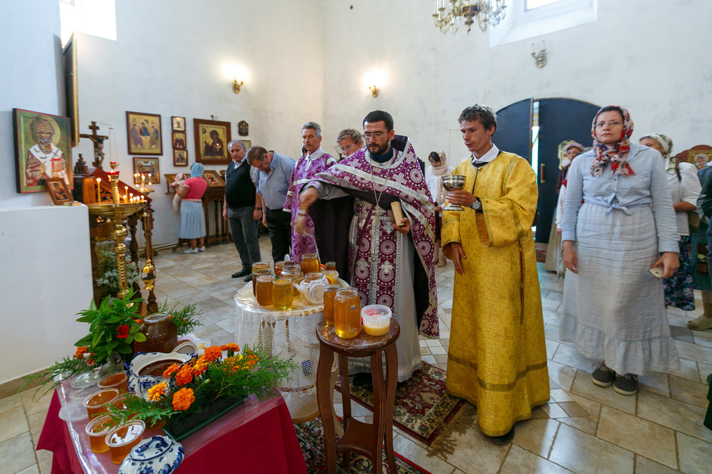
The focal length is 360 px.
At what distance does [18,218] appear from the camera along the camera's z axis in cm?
254

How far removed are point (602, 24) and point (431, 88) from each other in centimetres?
312

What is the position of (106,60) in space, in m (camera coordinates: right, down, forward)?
(-4.40, -3.11, 6.32)

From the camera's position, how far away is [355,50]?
9.30 metres

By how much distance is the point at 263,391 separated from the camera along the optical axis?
1392mm

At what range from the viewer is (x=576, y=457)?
1986mm

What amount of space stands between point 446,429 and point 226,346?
1483mm

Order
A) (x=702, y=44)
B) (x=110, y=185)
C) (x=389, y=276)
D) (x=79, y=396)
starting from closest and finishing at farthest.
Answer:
(x=79, y=396) < (x=389, y=276) < (x=110, y=185) < (x=702, y=44)

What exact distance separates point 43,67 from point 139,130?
171 inches

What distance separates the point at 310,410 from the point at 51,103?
3.21m

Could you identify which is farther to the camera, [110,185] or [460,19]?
[460,19]

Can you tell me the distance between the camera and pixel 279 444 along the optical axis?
138 cm

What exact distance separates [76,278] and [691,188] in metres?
5.68

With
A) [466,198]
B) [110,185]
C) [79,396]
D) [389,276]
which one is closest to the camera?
[79,396]

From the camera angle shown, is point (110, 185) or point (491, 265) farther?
point (110, 185)

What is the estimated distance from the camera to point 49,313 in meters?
2.74

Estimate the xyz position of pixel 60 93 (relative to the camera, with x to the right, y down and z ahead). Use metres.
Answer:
(-2.57, -1.25, 3.12)

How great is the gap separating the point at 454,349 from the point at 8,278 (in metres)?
3.15

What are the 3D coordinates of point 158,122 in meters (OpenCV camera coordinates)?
(-3.93, -2.27, 7.11)

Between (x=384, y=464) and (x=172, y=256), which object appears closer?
(x=384, y=464)

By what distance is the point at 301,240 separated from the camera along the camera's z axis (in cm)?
329

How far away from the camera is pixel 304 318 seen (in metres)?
1.79

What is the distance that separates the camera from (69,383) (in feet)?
5.06
